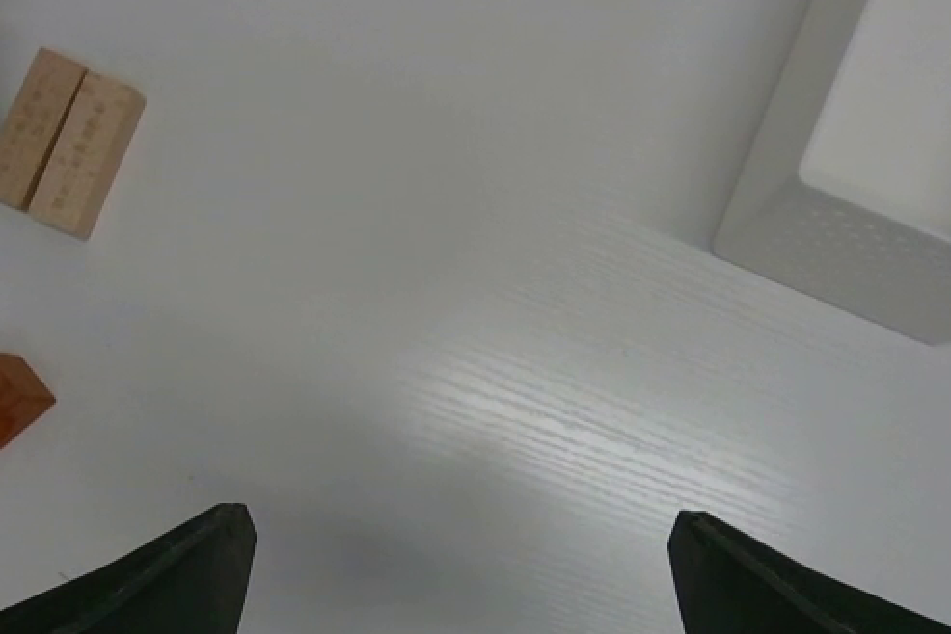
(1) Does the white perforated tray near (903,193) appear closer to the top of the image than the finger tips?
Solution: yes
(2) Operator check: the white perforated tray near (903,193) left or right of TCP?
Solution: right
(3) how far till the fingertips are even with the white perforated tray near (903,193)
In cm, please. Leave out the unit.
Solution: 23.5
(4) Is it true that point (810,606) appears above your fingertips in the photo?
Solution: no
